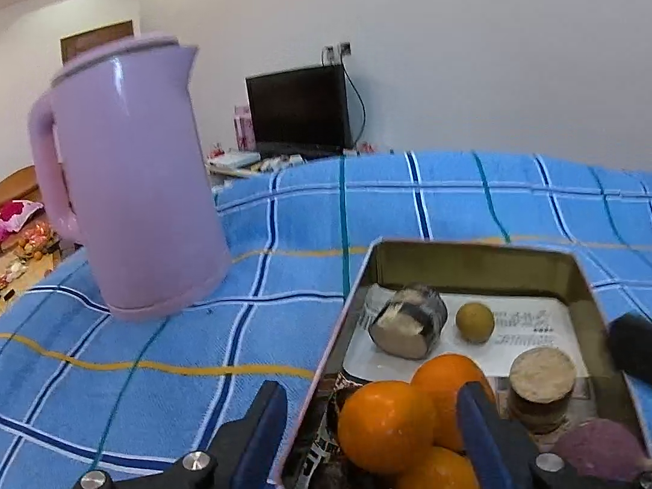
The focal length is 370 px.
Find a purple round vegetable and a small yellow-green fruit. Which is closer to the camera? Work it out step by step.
Purple round vegetable: at (601, 448), depth ≈ 11.1 cm
Small yellow-green fruit: at (475, 323), depth ≈ 22.8 cm
Depths: 11.1 < 22.8
Answer: purple round vegetable
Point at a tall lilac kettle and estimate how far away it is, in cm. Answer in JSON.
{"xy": [131, 180], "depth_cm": 22.7}
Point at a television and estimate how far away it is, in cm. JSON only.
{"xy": [300, 111], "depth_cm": 176.9}
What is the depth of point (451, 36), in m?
1.237
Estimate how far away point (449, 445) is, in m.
0.151
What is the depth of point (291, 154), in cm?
197.7
